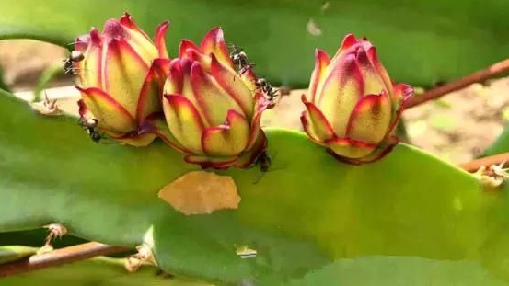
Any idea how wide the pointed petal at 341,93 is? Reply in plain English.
Maybe 1.0 centimeters.
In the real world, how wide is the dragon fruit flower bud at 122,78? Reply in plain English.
Looks like 2.1 centimeters.
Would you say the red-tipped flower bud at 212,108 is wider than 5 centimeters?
No
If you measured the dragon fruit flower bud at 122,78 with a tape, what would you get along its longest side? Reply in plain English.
around 3.2 centimeters
